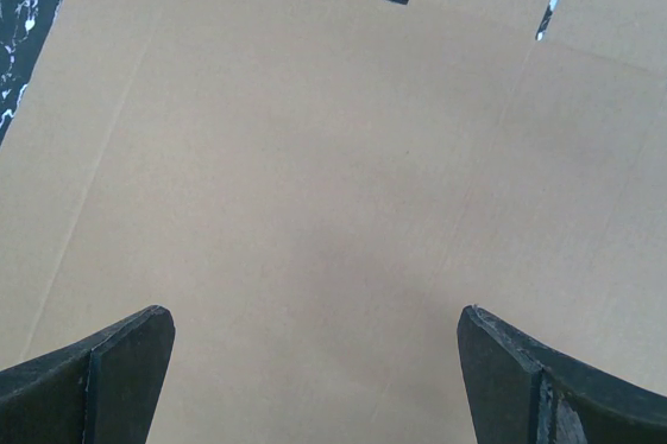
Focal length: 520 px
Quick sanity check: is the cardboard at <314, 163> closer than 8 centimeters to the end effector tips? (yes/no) No.
